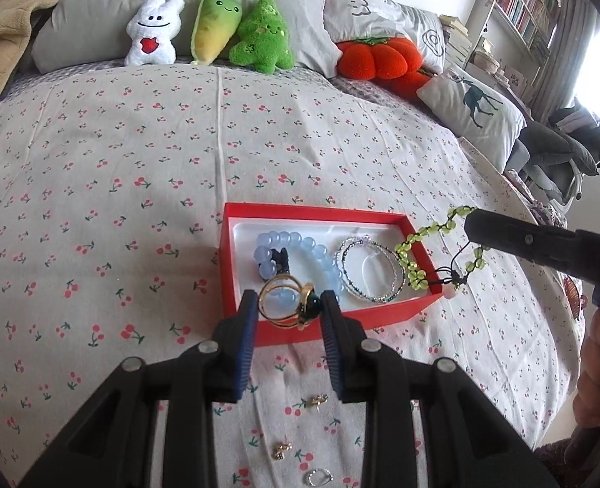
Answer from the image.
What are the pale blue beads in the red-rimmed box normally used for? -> They form a bracelet that is normally worn around the wrist as jewellery.
Find the distance between the dark green stone at (x=310, y=304) and the spot at (x=282, y=260). Roughly is fine. Don't use digits. -> Fifty-nine millimetres.
What's the camera depth reading for the spot at (x=282, y=260)? Roughly is fine. Don't use digits. -> One hundred seventy-two millimetres.
Camera-wise, the gold stud at (x=282, y=451) or the gold earring at (x=318, y=399), which is closer? -> The gold stud.
how much further back is the spot at (x=393, y=244) compared to the spot at (x=274, y=207)
Roughly is fine. Don't use digits. -> Forty-five millimetres.
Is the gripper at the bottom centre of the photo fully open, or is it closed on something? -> The gripper is closed on an object, with its fingertips gripping it.
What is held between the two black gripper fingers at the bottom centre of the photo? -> Gold ring jewellery with a dark stone
